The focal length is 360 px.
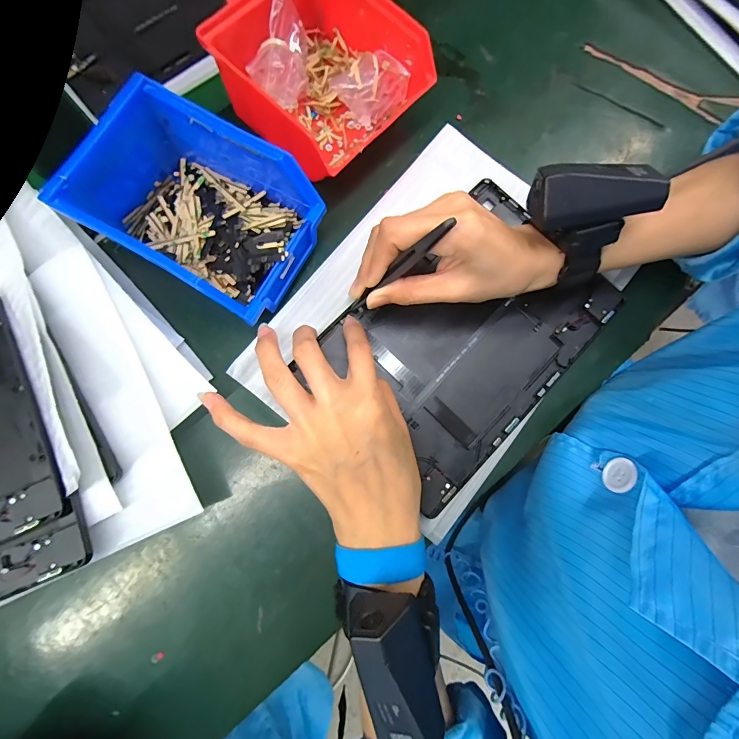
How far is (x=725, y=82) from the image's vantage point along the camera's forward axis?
1.135ft

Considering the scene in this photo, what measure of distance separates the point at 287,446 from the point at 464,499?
141mm

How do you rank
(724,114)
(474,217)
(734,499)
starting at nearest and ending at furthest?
(734,499), (474,217), (724,114)

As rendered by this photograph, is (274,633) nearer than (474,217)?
No

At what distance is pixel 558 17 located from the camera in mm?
343

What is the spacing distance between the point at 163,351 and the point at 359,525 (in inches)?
6.92

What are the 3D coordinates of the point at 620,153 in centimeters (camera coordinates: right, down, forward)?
(22.4, -19.3, 31.7)

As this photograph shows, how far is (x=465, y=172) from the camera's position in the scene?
0.305 metres

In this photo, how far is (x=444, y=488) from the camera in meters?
0.262

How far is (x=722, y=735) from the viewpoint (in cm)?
11.0

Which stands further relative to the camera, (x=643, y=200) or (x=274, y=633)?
(x=274, y=633)

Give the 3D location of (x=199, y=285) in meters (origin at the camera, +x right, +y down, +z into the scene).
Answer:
(-0.103, -0.051, 0.216)

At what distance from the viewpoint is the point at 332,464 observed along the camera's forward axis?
21.0 centimetres

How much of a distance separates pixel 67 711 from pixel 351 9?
54.6cm

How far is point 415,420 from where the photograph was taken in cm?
27.3

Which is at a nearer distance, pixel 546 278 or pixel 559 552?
pixel 559 552

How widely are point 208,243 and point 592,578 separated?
32.0 cm

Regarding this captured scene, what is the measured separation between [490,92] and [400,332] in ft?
0.797

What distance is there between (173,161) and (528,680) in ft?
1.342

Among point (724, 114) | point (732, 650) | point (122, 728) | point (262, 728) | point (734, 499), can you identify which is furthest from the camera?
point (262, 728)

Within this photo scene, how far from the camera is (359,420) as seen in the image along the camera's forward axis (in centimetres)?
21.0

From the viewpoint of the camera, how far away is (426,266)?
0.784 ft

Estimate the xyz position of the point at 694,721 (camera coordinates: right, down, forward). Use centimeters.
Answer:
(11.5, 12.4, 12.6)
